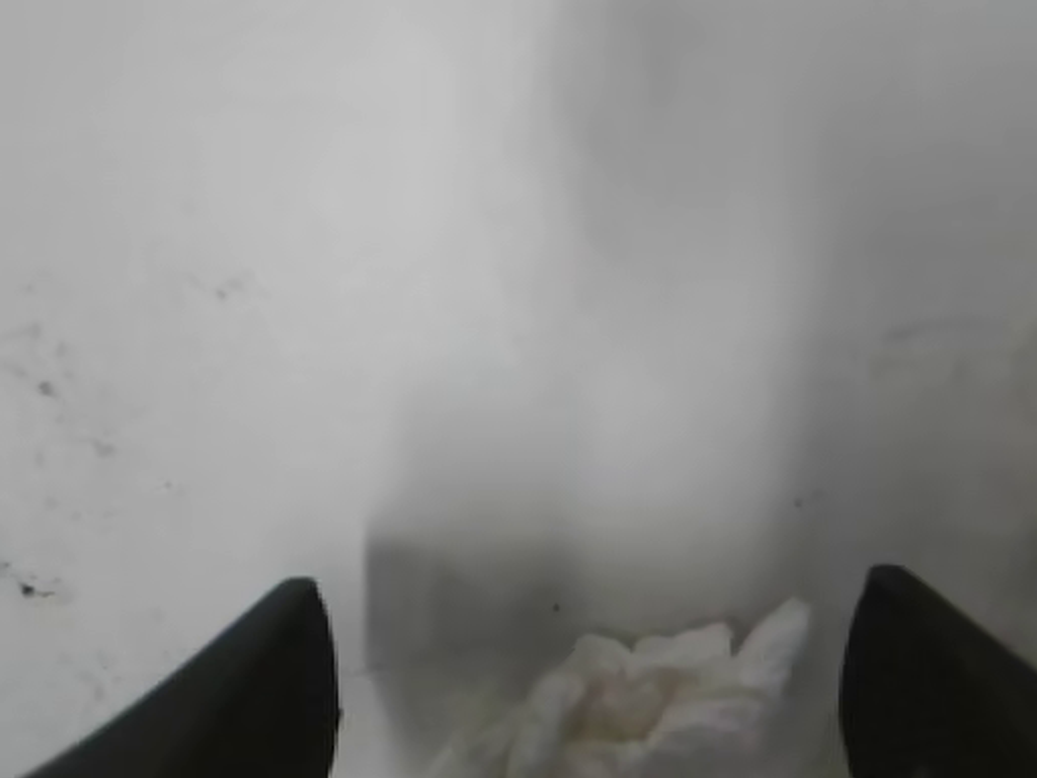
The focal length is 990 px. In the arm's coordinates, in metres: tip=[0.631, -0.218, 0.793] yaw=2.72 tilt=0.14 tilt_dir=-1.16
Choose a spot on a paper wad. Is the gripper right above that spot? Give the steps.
Paper wad: pixel (608, 760)
Where the gripper would land: (596, 631)
Offset right in the image ≈ 0.002 m
Offset up in the image ≈ -0.015 m
Image right, in the arm's axes = (cos(yaw), sin(yaw)) = (cos(2.72), sin(2.72)) = (-0.912, 0.409)
Image up, in the arm's axes = (-sin(yaw), cos(yaw)) = (-0.409, -0.912)
Move = offset right * image right + offset up * image up = 0.002 * (-0.912, 0.409) + (-0.015) * (-0.409, -0.912) = (0.004, 0.014) m
Target = tip + move = (0.631, -0.218) + (0.004, 0.014) = (0.635, -0.204) m
Length of the move = sqrt(0.004^2 + 0.014^2) = 0.015 m
Lined up (within 0.02 m)? 0.015 < 0.02, so yes
